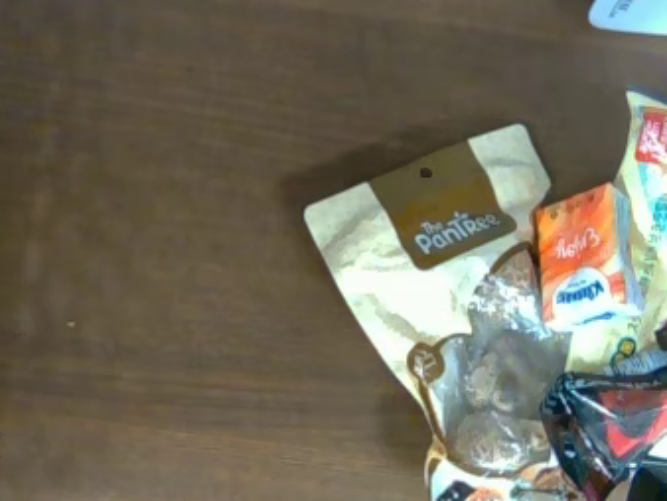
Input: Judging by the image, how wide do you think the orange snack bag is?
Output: 4.7 centimeters.
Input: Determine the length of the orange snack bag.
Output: 7.4 centimeters.
